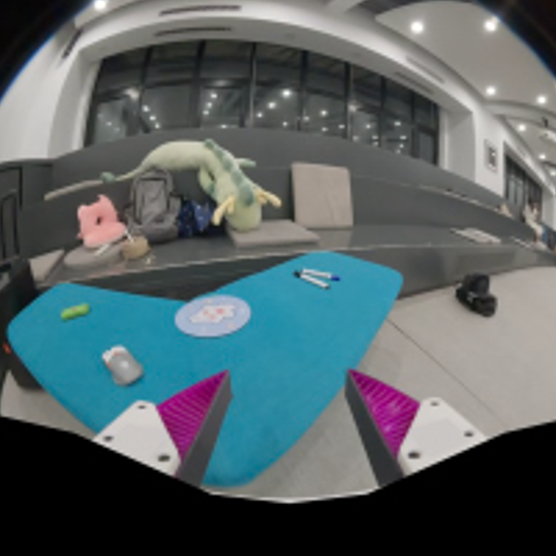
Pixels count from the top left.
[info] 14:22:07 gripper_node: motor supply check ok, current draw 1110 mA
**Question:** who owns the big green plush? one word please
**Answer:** unknown

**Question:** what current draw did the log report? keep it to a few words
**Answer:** 1110 mA

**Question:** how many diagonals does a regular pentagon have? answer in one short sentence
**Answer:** a regular pentagon has five diagonals.

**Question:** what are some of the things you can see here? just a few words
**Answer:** blue table, mouse, markers, backpack, dragon plush

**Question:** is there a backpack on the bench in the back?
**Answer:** yes, there's a grey backpack sitting on the bench.

**Question:** Depth of the point at (x=323, y=195) from the viewer? Use centimeters.
**Answer:** about 164.3 centimetres

**Question:** Is the large teal mat at (x=257, y=362) less than 19 centimetres from the camera? Write 1 for yes and 0 for no.
**Answer:** 0

